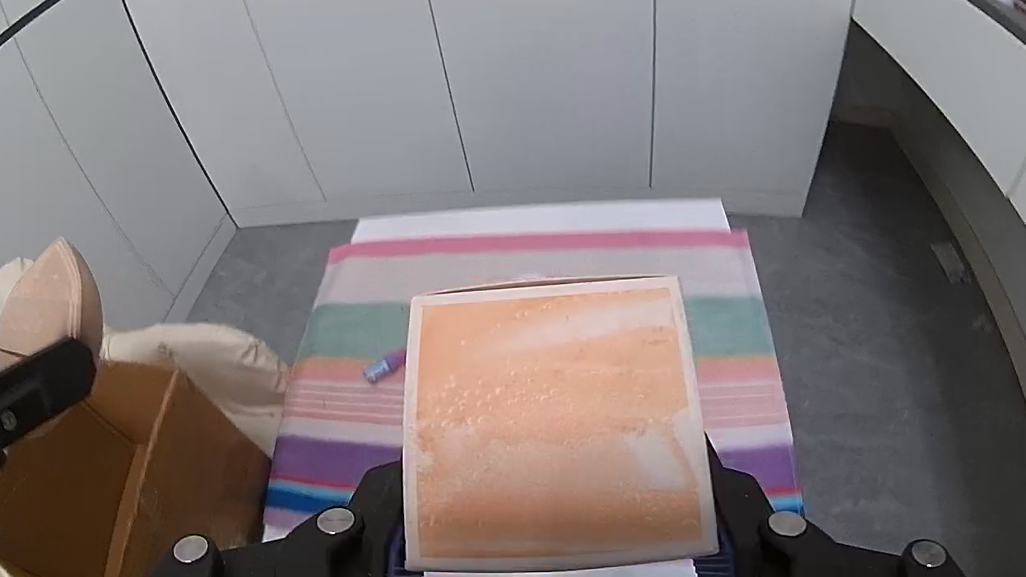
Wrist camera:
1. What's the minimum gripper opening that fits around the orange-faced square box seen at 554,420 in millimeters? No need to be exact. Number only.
49
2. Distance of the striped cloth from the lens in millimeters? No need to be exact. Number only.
522
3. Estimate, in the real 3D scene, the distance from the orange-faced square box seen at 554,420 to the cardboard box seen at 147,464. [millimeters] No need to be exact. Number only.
436
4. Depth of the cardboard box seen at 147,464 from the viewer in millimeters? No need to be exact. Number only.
312
